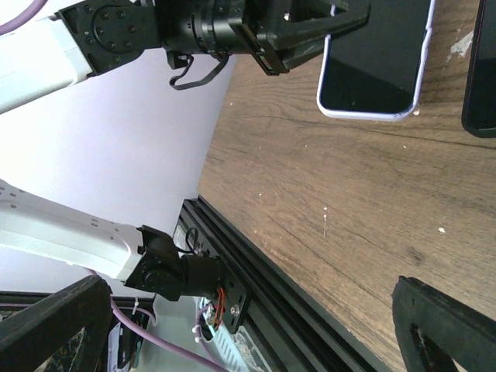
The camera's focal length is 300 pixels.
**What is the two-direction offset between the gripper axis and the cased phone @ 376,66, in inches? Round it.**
4 inches right, 2 inches up

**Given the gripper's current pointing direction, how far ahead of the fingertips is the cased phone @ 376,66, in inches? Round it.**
7 inches

